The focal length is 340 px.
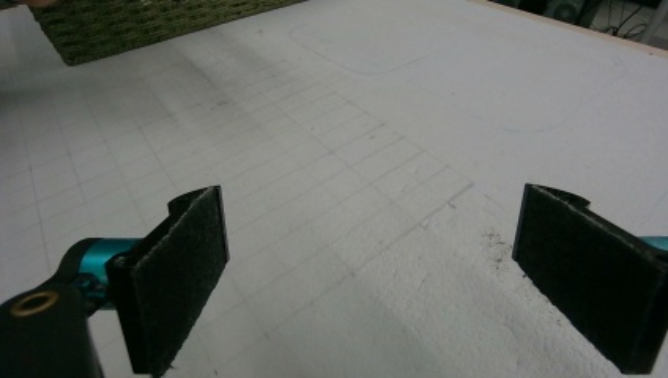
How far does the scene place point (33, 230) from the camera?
0.19m

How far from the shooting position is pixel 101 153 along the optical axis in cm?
23.8

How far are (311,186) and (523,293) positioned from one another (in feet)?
0.40

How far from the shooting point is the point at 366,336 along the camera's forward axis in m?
0.14

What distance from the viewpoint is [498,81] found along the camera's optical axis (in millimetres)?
286

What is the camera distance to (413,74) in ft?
0.98

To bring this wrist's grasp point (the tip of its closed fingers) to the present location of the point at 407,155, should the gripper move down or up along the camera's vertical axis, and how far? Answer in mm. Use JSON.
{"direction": "up", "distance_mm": 28}

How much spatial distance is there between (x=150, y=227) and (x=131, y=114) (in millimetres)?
129

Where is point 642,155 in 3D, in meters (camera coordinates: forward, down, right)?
(0.216, -0.021, 0.196)

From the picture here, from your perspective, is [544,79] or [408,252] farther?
[544,79]

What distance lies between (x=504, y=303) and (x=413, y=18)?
0.34 meters

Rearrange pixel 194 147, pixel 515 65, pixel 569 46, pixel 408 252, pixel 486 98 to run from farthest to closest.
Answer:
pixel 569 46
pixel 515 65
pixel 486 98
pixel 194 147
pixel 408 252

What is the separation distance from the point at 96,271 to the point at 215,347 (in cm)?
9.0

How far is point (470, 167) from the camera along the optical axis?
0.701 ft

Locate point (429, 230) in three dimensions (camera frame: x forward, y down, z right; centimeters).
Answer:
(18.1, 2.2, 5.1)

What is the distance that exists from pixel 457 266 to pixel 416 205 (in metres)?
0.04

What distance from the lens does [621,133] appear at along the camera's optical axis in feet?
0.76

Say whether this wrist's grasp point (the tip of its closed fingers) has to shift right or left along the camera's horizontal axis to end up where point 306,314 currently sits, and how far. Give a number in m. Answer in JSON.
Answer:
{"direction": "left", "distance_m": 0.021}

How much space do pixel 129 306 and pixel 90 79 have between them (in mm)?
342

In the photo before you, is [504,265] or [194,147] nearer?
[504,265]

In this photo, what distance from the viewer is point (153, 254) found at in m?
0.06

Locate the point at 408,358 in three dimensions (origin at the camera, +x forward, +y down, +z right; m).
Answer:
(0.138, 0.069, 0.030)

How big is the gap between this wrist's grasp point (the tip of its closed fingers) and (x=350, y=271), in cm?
6.3

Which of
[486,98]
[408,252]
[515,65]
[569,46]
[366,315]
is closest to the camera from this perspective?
[366,315]

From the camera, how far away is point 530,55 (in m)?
0.32

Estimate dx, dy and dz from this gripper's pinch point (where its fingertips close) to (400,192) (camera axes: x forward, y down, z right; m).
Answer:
(0.089, -0.004, 0.031)

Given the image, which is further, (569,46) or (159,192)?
(569,46)
